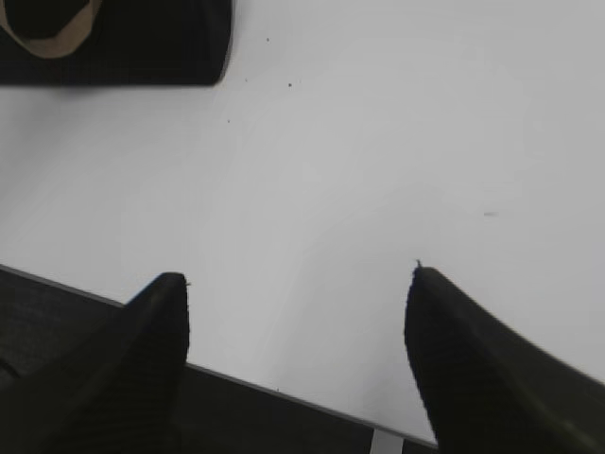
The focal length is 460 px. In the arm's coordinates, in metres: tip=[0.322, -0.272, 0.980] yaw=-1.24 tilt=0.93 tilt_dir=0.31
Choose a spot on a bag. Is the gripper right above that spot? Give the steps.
Bag: pixel (124, 48)
Where the gripper would land: (288, 400)
Gap right in the picture ≈ -0.135 m
Gap up in the picture ≈ 0.273 m
Picture right, in the arm's axes = (cos(yaw), sin(yaw)) = (cos(-1.24), sin(-1.24)) = (0.325, -0.946)
Picture up, in the arm's axes = (-sin(yaw), cos(yaw)) = (0.946, 0.325)
Move = gap right × picture right + gap up × picture up = -0.135 × (0.325, -0.946) + 0.273 × (0.946, 0.325) = (0.214, 0.216) m
New position = tip + move = (0.322, -0.272) + (0.214, 0.216) = (0.536, -0.056) m
Distance to move = √(0.214² + 0.216²) = 0.304 m
Lined up (within 0.02 m)? 0.304 ≥ 0.02, so no
